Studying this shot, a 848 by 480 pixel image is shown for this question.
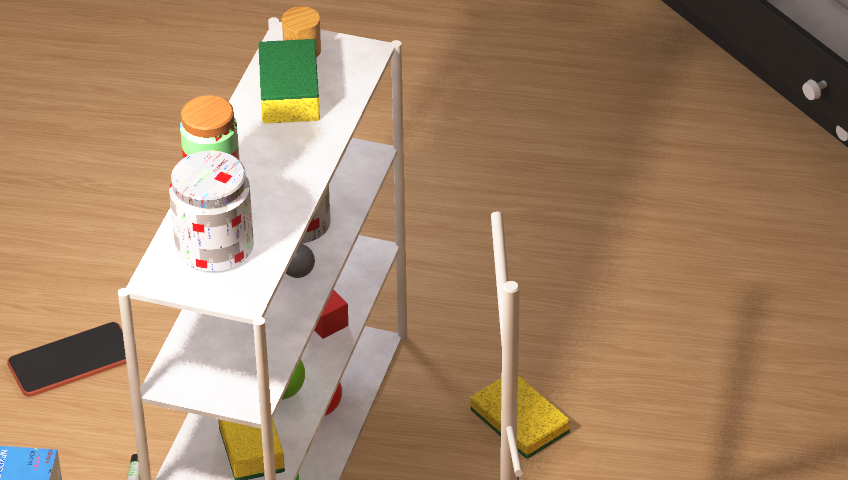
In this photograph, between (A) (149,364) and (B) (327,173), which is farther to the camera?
(A) (149,364)

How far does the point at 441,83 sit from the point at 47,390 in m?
0.785

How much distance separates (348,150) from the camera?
3291mm

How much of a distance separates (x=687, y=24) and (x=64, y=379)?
43.63 inches

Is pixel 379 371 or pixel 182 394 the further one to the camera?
pixel 379 371

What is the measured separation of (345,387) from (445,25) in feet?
2.461

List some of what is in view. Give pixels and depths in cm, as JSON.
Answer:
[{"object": "sponge", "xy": [531, 416], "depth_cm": 338.3}, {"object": "jar", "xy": [211, 211], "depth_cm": 284.4}]

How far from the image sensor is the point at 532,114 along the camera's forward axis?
3841 mm

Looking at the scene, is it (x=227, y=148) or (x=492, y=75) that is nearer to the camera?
(x=227, y=148)

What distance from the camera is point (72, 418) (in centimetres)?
342.2

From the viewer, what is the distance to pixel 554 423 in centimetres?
337.4

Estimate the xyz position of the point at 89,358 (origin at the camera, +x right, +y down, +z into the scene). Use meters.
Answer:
(-0.428, 0.152, 3.487)

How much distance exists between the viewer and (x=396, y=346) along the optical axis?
349.9 cm

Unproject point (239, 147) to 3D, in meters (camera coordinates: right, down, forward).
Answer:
(-0.207, -0.104, 3.054)

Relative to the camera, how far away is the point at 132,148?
3.796 meters

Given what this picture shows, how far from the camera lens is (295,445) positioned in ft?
10.359

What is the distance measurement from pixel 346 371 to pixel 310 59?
0.523 m

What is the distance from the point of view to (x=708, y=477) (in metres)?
3.339
